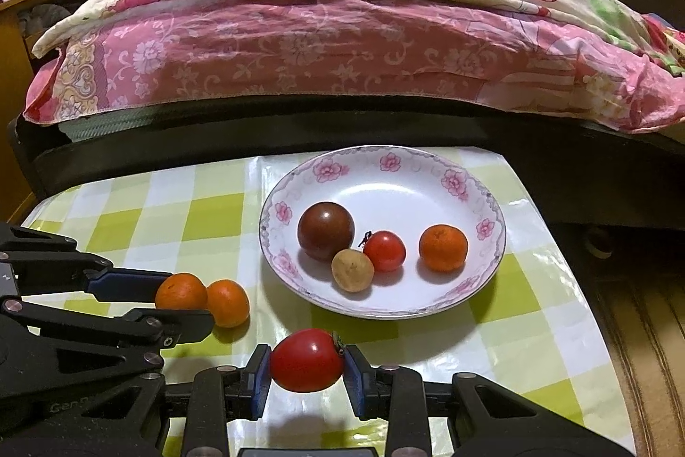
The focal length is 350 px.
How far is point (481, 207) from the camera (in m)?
0.252
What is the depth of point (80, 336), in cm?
10.7
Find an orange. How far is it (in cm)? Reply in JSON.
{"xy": [227, 303], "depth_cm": 22.6}
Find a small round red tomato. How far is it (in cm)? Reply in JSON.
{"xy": [306, 362], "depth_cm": 13.2}
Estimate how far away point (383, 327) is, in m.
0.228
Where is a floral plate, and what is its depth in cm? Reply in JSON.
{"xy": [400, 190], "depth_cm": 30.0}
